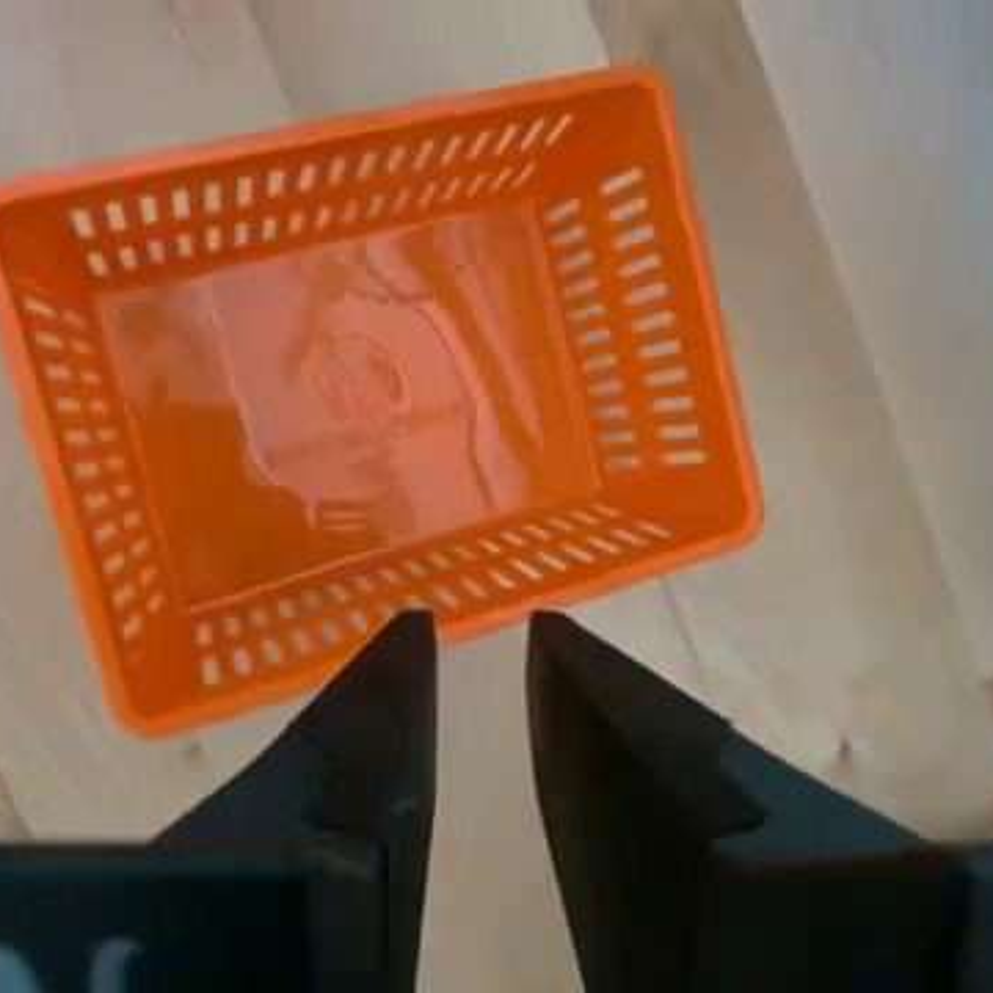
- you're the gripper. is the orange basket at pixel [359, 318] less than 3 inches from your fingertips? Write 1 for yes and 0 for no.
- 0
